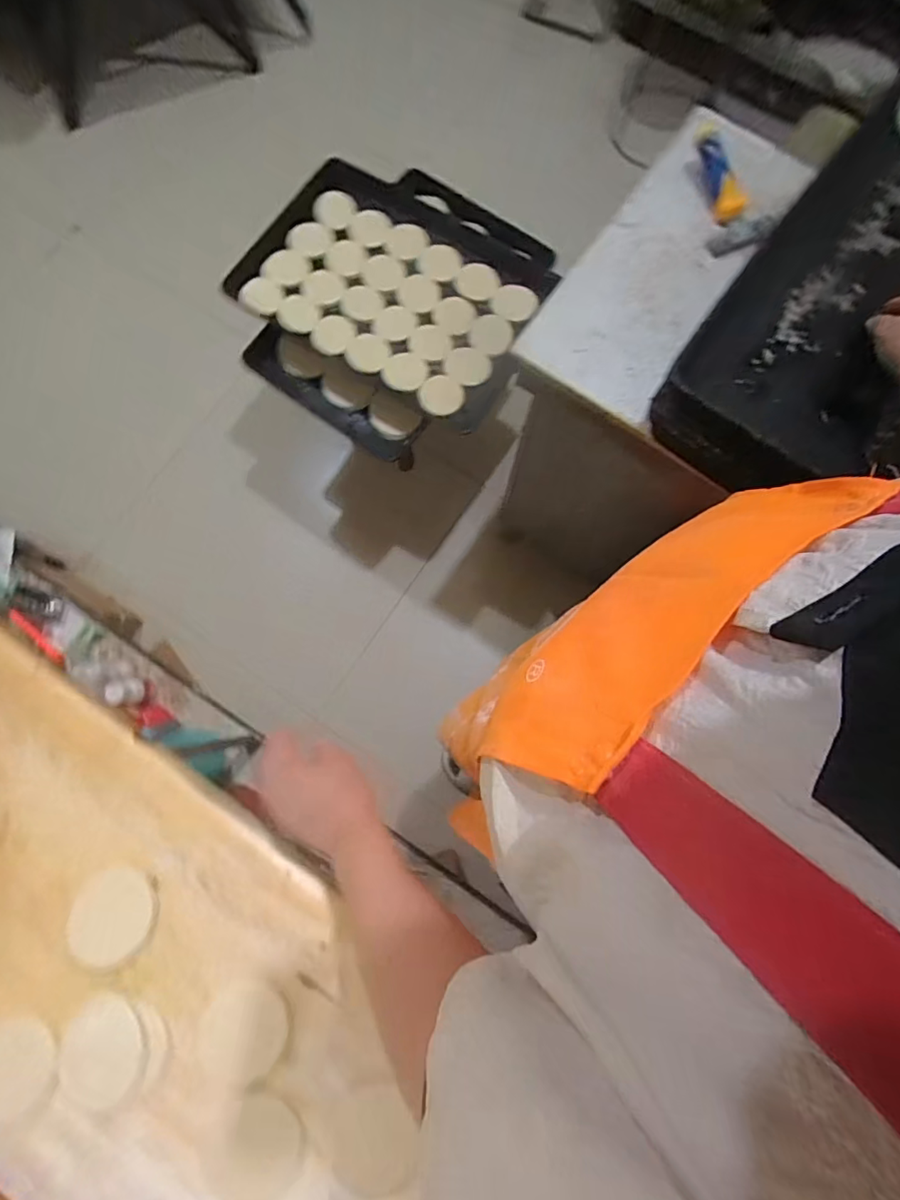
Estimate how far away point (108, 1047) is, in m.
0.52
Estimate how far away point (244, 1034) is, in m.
0.52
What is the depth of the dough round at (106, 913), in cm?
54.5
